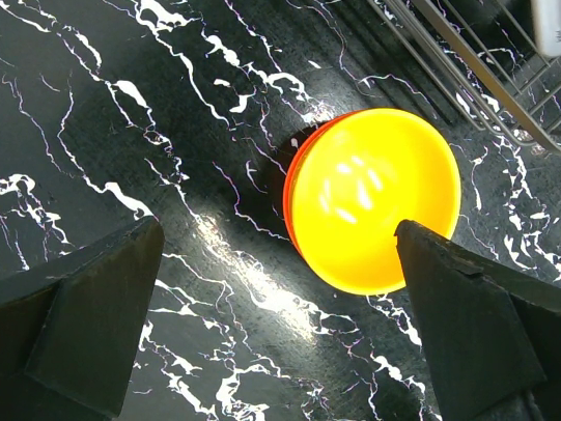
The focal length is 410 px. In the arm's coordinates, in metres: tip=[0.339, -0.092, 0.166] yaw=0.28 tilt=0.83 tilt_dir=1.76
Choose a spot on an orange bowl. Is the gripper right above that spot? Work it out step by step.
Orange bowl: pixel (373, 197)
Going straight down, the gripper lands at: (262, 192)
Offset right in the image ≈ 0.073 m
Offset up in the image ≈ 0.000 m
Image right, in the arm's axes = (cos(yaw), sin(yaw)) = (cos(0.28), sin(0.28)) = (0.961, 0.276)
Image up, in the arm's axes = (-sin(yaw), cos(yaw)) = (-0.276, 0.961)
Move = offset right × image right + offset up × image up = 0.073 × (0.961, 0.276) + 0.000 × (-0.276, 0.961) = (0.070, 0.020) m
Target = tip + move = (0.339, -0.092) + (0.070, 0.020) = (0.409, -0.072) m
Length of the move = √(0.070² + 0.020²) = 0.073 m
Lined up (within 0.02 m)? 0.073 ≥ 0.02, so no
